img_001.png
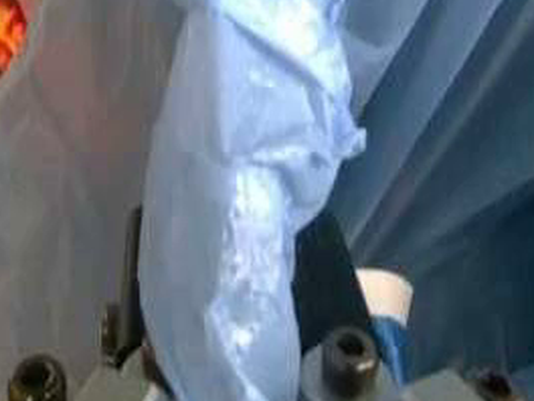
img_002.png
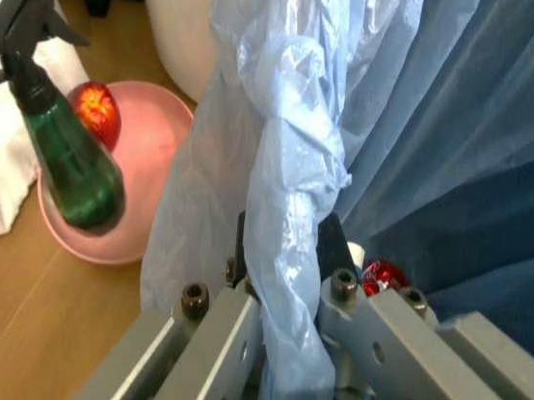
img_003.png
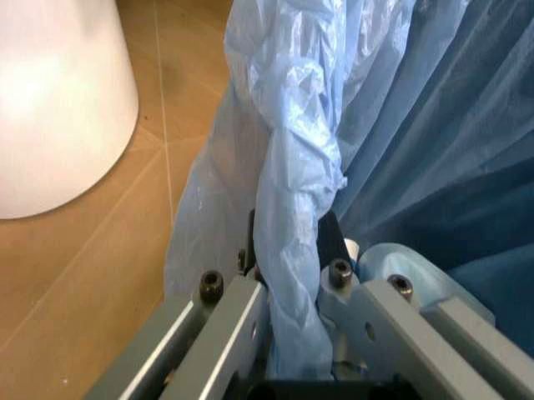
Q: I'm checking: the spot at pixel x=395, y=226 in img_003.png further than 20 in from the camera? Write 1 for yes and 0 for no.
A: 0
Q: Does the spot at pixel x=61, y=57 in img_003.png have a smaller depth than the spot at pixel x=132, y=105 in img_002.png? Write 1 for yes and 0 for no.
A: 1
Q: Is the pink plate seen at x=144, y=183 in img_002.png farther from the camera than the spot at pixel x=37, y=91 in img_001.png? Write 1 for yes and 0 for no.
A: 1
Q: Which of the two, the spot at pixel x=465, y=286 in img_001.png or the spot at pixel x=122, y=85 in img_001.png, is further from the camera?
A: spot at pixel x=465, y=286 in img_001.png
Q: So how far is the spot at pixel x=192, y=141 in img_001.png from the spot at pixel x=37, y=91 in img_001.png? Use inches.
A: 2.8
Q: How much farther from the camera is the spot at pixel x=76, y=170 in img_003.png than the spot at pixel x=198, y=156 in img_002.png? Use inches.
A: 10.9
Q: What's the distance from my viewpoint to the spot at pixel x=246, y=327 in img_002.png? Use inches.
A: 3.3
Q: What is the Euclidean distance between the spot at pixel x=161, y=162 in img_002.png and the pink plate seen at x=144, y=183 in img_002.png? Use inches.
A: 1.3
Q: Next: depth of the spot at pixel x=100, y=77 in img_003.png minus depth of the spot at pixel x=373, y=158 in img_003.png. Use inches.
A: 7.7
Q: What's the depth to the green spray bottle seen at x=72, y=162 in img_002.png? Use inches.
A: 12.6
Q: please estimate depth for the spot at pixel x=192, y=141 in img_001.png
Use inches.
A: 3.5
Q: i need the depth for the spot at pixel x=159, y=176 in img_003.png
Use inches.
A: 19.9
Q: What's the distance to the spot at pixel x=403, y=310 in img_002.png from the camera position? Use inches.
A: 3.2
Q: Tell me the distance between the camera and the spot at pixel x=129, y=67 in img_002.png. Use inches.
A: 20.0
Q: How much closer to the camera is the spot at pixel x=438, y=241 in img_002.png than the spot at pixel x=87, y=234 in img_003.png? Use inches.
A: 7.7
